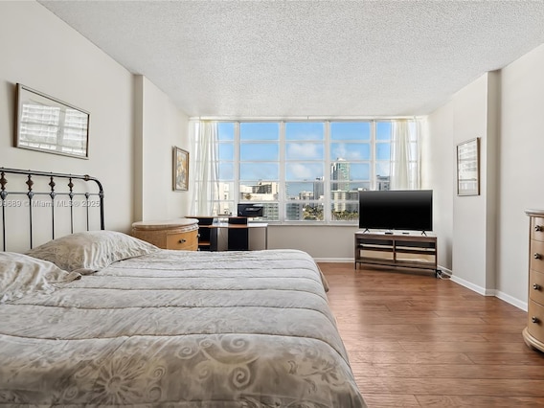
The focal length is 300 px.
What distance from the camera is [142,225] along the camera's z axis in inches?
122

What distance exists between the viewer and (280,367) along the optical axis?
80cm

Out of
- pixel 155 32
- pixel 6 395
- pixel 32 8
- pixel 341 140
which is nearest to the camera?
pixel 6 395

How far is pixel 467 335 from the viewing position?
7.76ft

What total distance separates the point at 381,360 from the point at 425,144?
4.25 m

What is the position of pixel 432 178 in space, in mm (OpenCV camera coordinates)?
(2735, -432, 4925)

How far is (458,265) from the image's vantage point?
401 cm

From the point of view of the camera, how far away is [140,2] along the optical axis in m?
2.23

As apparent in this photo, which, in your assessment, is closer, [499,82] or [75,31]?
[75,31]

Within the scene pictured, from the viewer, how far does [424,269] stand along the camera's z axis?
4525 millimetres

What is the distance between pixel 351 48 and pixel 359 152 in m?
2.78

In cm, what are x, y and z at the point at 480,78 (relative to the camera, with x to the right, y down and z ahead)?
(252, -152, 347)

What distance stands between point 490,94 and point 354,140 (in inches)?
89.7

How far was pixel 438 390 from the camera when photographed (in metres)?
1.69

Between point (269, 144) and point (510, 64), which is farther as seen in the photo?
point (269, 144)

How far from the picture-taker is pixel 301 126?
216 inches

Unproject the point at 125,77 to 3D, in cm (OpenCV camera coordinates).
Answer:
(-163, -143, 339)

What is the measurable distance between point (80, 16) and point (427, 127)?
16.4ft

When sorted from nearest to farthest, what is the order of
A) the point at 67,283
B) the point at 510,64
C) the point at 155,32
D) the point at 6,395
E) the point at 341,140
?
1. the point at 6,395
2. the point at 67,283
3. the point at 155,32
4. the point at 510,64
5. the point at 341,140

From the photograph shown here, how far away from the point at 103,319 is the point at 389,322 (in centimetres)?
239

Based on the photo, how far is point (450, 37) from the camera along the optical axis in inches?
102

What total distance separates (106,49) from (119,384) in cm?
316

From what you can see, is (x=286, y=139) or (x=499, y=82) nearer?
(x=499, y=82)
